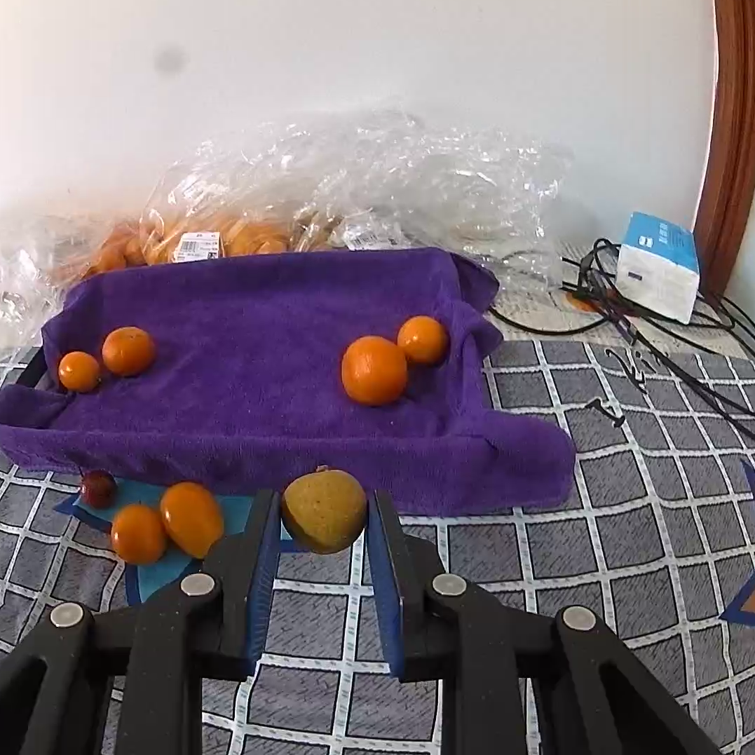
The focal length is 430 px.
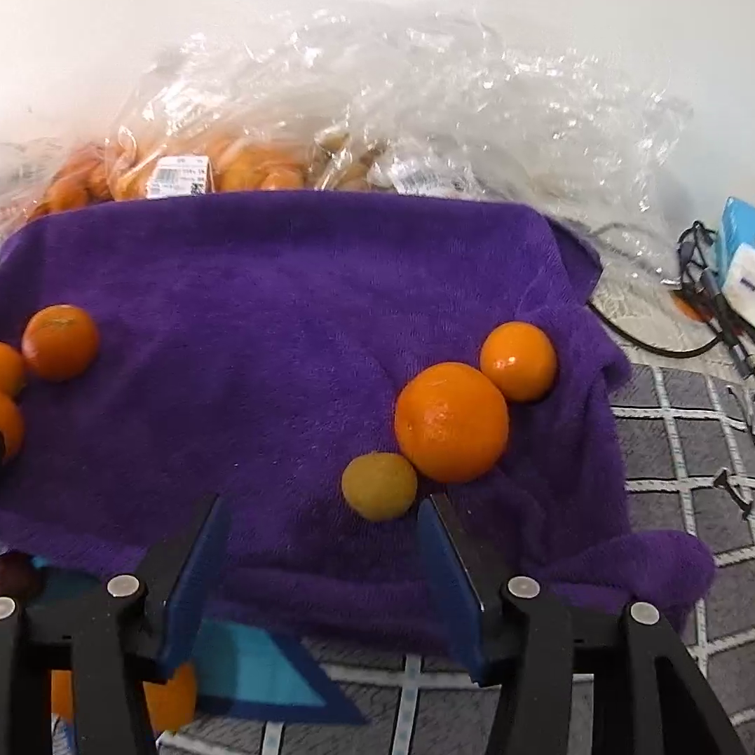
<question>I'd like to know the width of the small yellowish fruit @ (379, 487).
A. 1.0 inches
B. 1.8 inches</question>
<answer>A.</answer>
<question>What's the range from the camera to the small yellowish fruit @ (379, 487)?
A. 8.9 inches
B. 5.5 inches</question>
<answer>B.</answer>
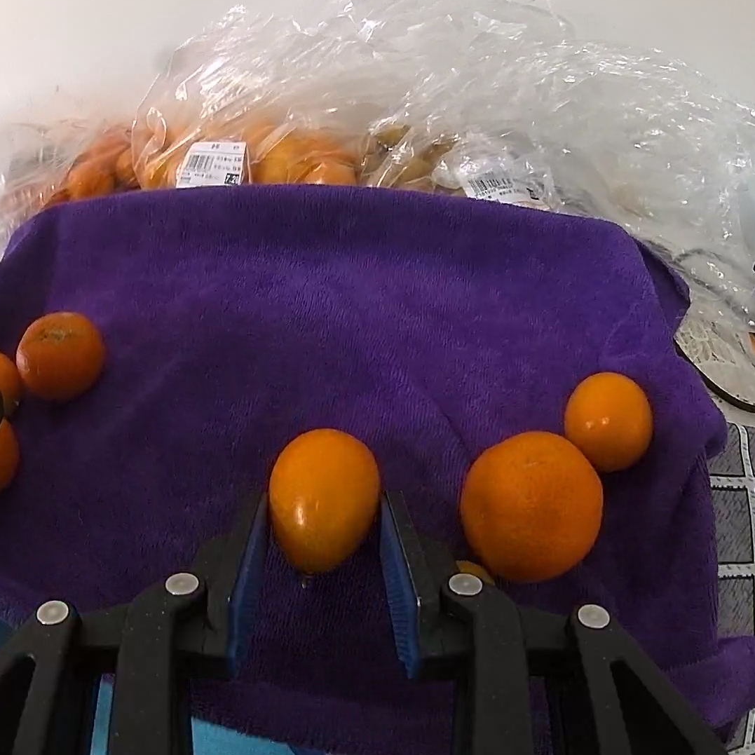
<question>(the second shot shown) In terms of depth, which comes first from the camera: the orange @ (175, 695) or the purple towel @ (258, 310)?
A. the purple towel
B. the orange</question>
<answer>B.</answer>
